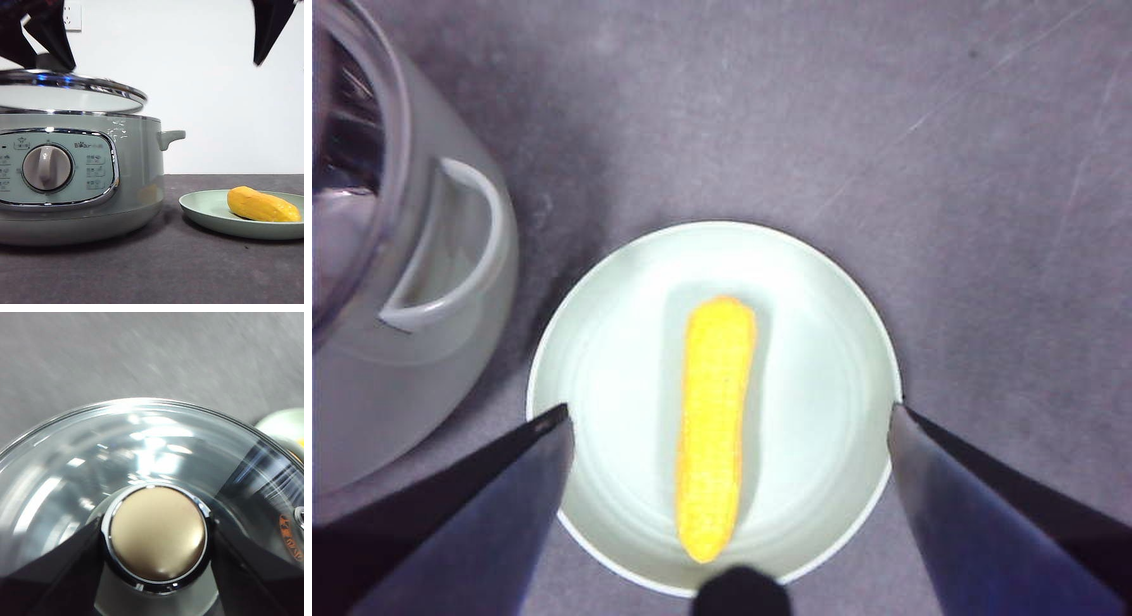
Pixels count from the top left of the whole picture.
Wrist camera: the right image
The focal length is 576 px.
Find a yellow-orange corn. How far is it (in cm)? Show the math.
Pixel: (716, 425)
Opposite edges: (700, 562), (724, 296)
Size in the image = sqrt((724 - 700)**2 + (562 - 296)**2) = 267 px
Actual size ~ 13.4 cm
Depth = focal length * actual size / size in the image = 576 * 13.4 / 267 = 28.9 cm
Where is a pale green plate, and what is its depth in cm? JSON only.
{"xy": [600, 327], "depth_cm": 33.6}
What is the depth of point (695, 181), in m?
0.376
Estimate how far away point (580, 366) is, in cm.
33.0
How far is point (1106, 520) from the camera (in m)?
0.072
